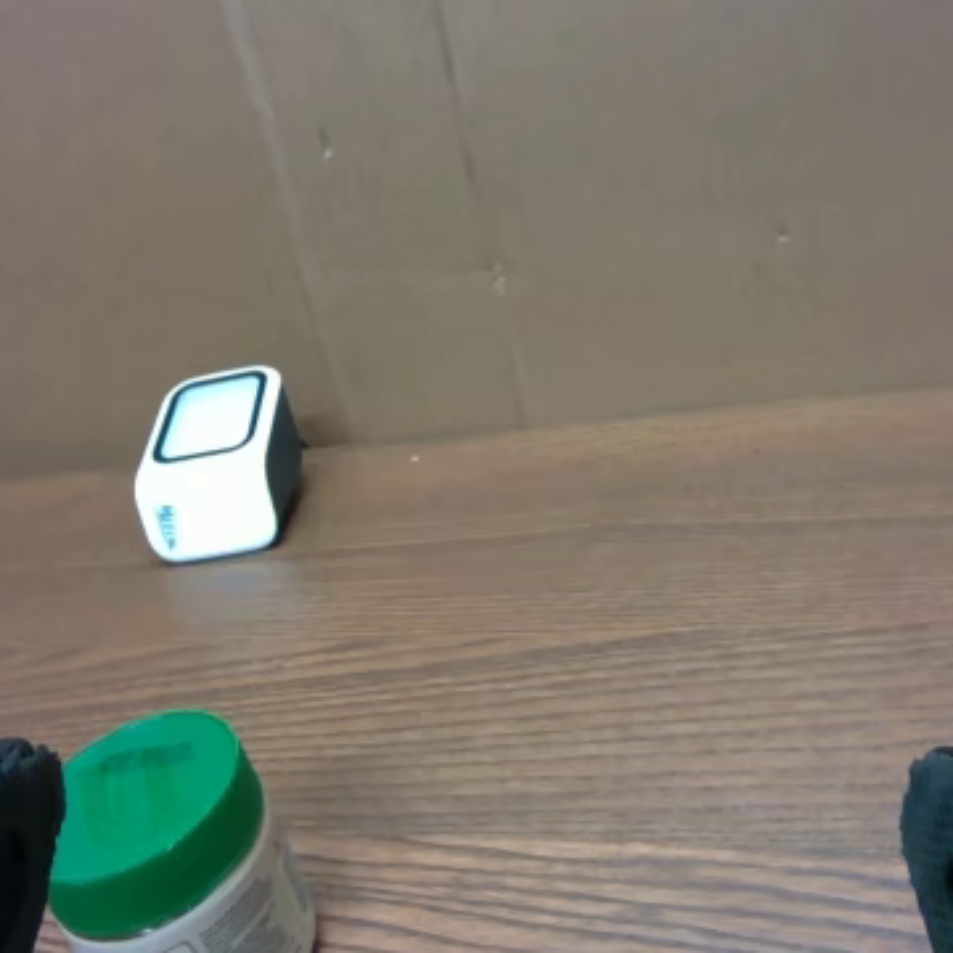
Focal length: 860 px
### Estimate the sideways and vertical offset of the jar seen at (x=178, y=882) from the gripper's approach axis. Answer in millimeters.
left 89 millimeters, down 129 millimeters

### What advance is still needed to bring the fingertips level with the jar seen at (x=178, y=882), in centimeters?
9.5 centimeters

